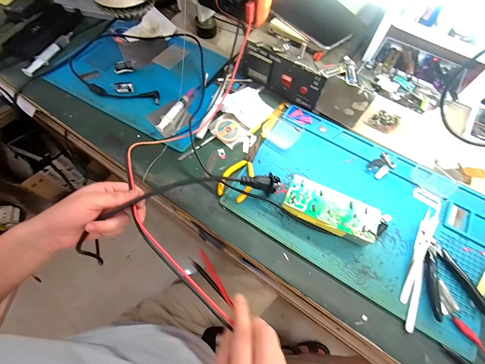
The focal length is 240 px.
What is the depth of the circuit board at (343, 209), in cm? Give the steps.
Edge pixels: (287, 189), (383, 231)
Actual size across the line of sight ≈ 15.7 cm
Apparent size = √((383 − 287)² + (231 − 189)²) = 105 px
Distance from the camera = focal length × actual size ÷ apparent size = 240 × 15.7 ÷ 105 = 35.9 cm
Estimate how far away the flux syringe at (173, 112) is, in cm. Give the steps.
Edge pixels: (195, 90), (157, 129)
Actual size across the line of sight ≈ 10.2 cm
Apparent size = √((195 − 157)² + (129 − 90)²) = 54 px
Distance from the camera = focal length × actual size ÷ apparent size = 240 × 10.2 ÷ 54 = 45.3 cm
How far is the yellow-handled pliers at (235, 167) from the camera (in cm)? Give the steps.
Edge pixels: (259, 139), (218, 196)
Actual size across the line of sight ≈ 11.7 cm
Apparent size = √((259 − 218)² + (196 − 139)²) = 70 px
Distance from the camera = focal length × actual size ÷ apparent size = 240 × 11.7 ÷ 70 = 40.1 cm
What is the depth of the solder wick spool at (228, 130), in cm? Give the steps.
Edge pixels: (213, 130), (240, 130)
Actual size across the line of sight ≈ 4.8 cm
Apparent size = 240 − 213 = 27 px
Distance from the camera = focal length × actual size ÷ apparent size = 240 × 4.8 ÷ 27 = 42.7 cm
